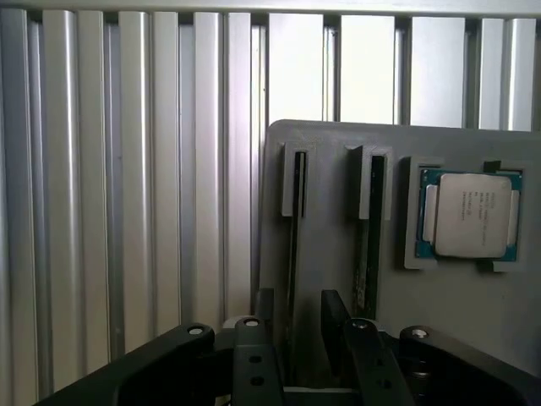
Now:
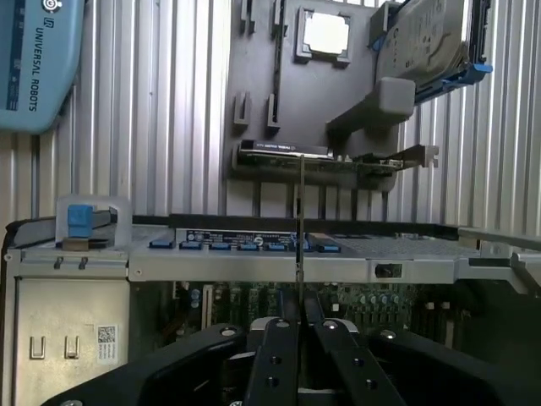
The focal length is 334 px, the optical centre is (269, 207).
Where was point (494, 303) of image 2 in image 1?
out of view
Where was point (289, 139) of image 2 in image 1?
out of view
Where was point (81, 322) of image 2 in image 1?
out of view
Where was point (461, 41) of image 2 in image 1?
out of view
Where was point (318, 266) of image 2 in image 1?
out of view
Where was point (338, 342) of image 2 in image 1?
on the gripper
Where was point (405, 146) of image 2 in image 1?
out of view
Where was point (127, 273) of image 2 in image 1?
out of view
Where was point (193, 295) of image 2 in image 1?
out of view
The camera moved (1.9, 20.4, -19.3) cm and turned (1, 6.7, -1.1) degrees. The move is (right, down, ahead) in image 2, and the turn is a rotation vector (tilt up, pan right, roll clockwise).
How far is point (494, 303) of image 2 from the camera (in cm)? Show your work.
In image 1: out of view, so can't triangulate
Depth by eye ≈ 33.8 cm
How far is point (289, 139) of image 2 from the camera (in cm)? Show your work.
In image 1: out of view, so can't triangulate
Depth by eye ≈ 38.2 cm
